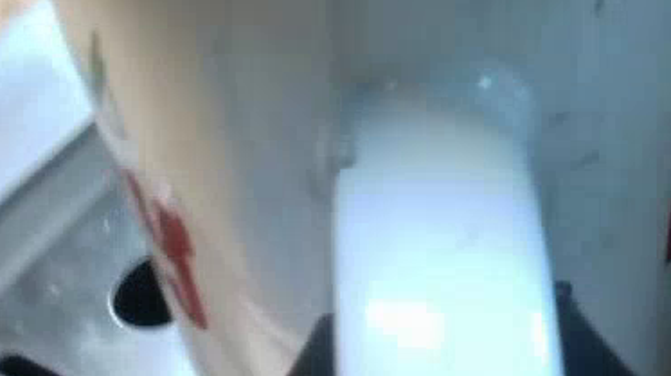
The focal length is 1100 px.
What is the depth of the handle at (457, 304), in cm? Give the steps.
Real span ~ 1.6 cm
Opposite edges: (337, 315), (552, 297)
Span in pixels = sqrt((552 - 337)**2 + (315 - 297)**2) = 216 px
Distance = focal length * real span / span in pixels = 1100 * 1.6 / 216 = 8.1 cm
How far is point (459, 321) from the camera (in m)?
0.079
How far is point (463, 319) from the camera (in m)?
0.079
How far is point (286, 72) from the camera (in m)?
0.098
